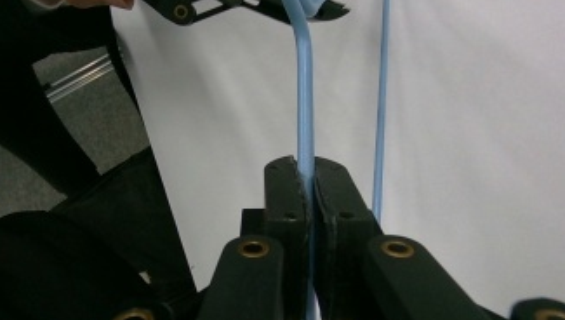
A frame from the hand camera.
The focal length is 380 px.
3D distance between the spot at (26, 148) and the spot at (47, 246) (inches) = 8.0
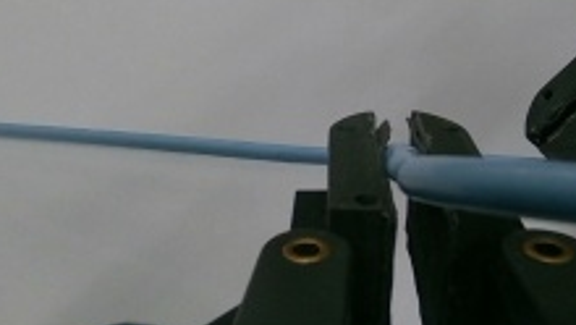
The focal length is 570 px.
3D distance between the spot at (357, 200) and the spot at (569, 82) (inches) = 3.3
